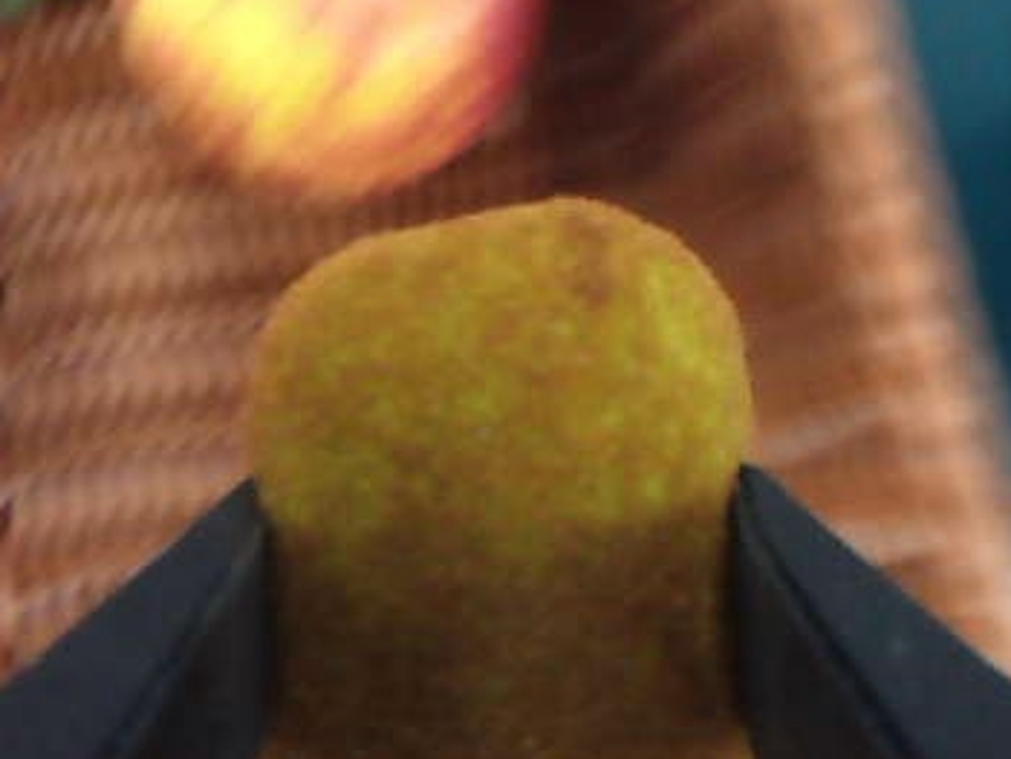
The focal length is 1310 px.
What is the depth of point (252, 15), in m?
0.204
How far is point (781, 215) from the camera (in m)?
0.235
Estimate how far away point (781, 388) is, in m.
0.235
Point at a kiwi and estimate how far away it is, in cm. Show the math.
Position in the image: (501, 396)
Endpoints: (276, 546), (724, 543)
Size in the image = √((724 - 276)² + (546 - 543)²) = 448 px
Actual size ≈ 3.8 cm
Distance from the camera = focal length · actual size / size in the image = 1310 · 3.8 / 448 = 11.1 cm
